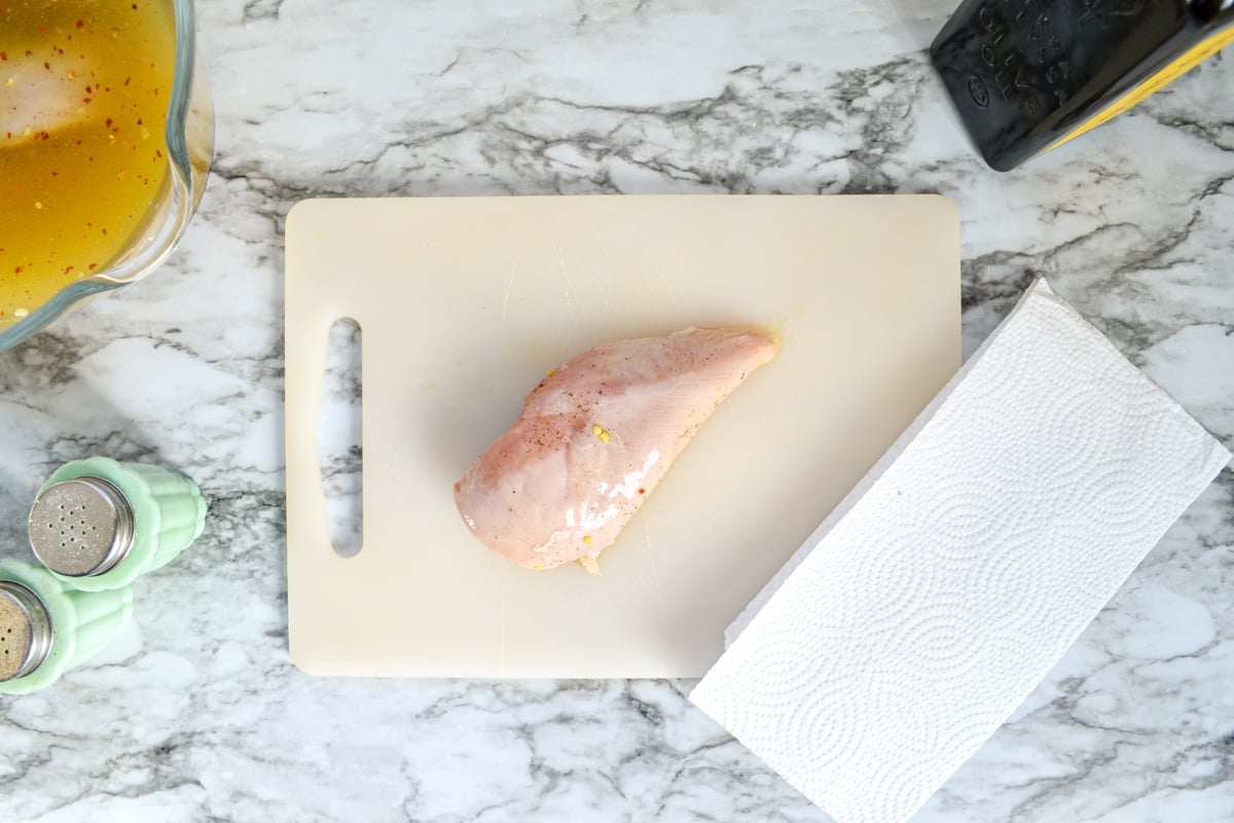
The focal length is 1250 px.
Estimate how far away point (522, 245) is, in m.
0.647
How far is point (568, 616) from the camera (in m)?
0.648
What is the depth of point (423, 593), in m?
0.651
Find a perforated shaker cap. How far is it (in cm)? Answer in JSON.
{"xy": [81, 527], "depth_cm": 59.6}
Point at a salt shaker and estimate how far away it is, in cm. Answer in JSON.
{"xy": [112, 521], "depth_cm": 59.5}
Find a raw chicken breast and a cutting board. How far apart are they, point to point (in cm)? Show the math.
Raw chicken breast: pixel (600, 441), depth ≈ 60.7 cm
Cutting board: pixel (542, 314), depth ≈ 64.9 cm
Offset across the image ≈ 7.3 cm
Depth offset = 64.9 − 60.7 = 4.2 cm
Total distance = √(offset across the image² + depth offset²) = √(7.3² + 4.2²) = 8.4 cm
